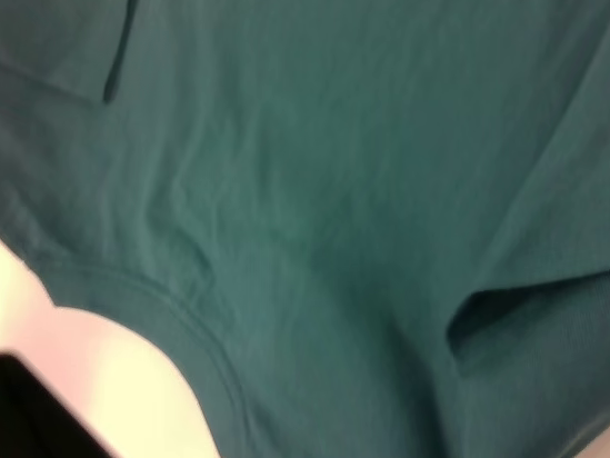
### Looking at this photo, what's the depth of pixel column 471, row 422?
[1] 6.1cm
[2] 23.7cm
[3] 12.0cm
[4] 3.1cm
2

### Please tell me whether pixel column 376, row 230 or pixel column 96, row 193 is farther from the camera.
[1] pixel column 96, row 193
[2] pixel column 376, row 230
1

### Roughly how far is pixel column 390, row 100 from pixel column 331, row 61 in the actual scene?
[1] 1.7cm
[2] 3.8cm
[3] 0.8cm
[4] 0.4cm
2

